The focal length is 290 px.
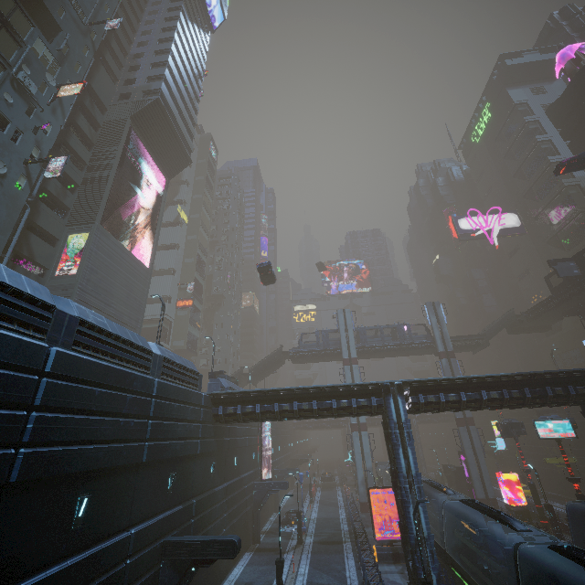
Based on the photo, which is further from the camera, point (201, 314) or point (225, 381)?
point (201, 314)

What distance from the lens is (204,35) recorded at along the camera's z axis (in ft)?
179

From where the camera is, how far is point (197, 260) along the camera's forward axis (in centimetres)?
6391

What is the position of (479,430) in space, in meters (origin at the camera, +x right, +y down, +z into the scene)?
(39.06, 28.75, 61.12)

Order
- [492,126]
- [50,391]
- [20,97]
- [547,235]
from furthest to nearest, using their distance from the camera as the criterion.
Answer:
[492,126], [547,235], [20,97], [50,391]

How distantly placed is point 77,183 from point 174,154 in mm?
14467

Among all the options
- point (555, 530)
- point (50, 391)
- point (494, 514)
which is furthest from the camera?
point (555, 530)

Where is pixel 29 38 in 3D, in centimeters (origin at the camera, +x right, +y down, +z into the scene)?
(-2082, -2009, 2317)

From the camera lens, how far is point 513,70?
214ft

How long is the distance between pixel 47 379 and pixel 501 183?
3504 inches

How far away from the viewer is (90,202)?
27812 mm

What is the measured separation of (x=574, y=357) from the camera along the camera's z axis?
54.4m

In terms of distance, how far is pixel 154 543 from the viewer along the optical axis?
13266 millimetres

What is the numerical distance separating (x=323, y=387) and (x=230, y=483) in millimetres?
11368

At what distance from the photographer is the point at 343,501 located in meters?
43.1

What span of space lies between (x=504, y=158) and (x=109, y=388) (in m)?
88.0

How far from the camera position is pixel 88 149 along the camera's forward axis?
3120cm

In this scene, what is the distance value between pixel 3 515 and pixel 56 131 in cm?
2918

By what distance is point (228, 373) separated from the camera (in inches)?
2726

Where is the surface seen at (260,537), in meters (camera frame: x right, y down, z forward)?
(-3.10, 23.43, 27.92)

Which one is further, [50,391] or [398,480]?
[398,480]

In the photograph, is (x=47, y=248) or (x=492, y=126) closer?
(x=47, y=248)

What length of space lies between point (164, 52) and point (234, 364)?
62117mm
